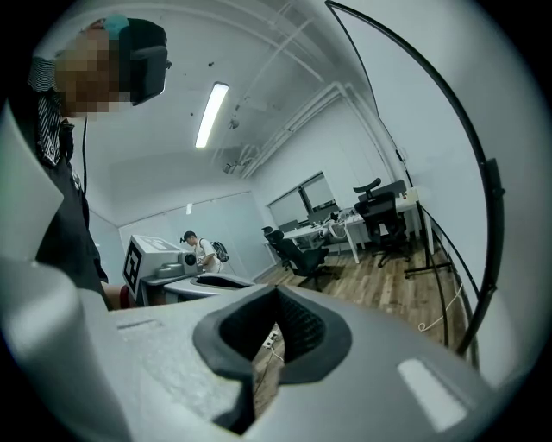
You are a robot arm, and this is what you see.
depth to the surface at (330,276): 76.1 in
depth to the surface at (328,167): 87.9 in
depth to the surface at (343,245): 97.0 in
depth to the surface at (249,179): 142.1 in
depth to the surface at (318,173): 94.4 in
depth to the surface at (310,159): 93.9 in
